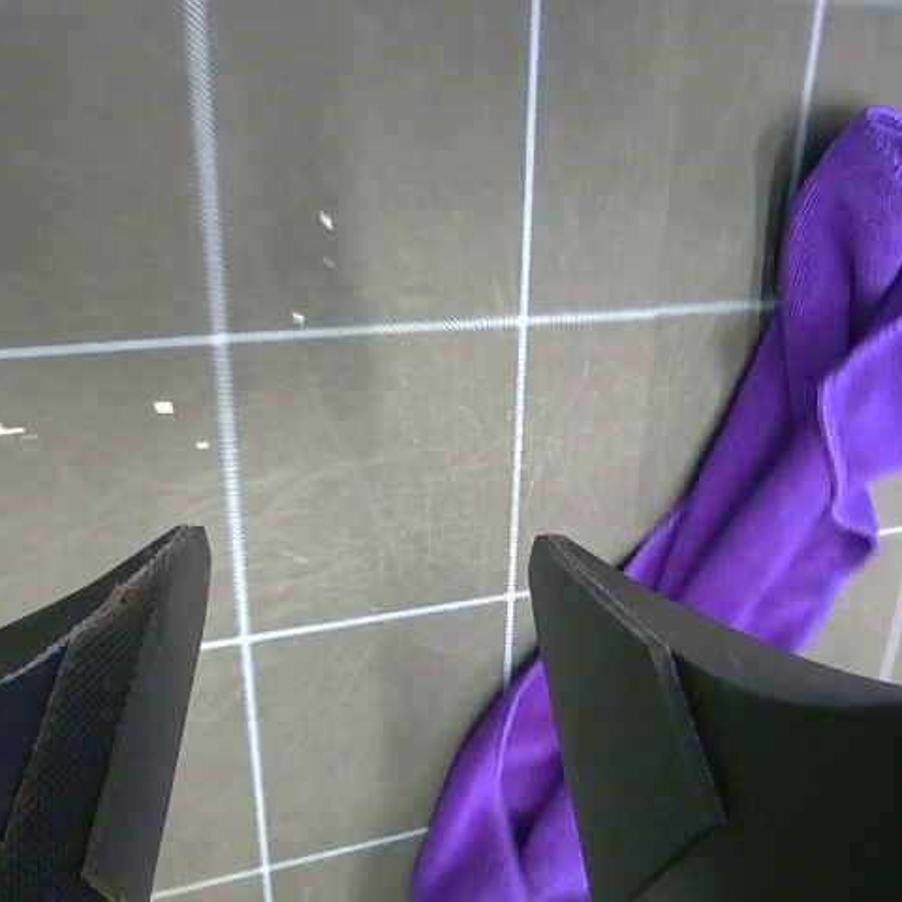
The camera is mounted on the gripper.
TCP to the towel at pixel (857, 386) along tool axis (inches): 3.9
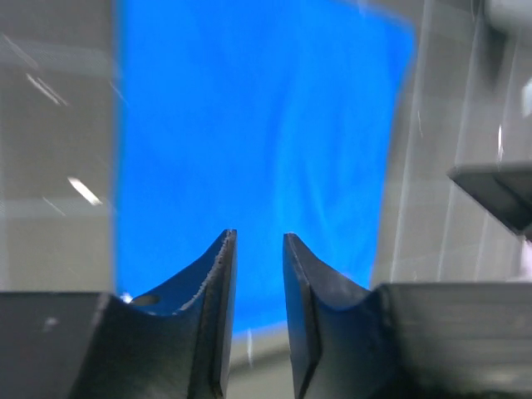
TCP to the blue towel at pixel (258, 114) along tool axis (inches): 6.8
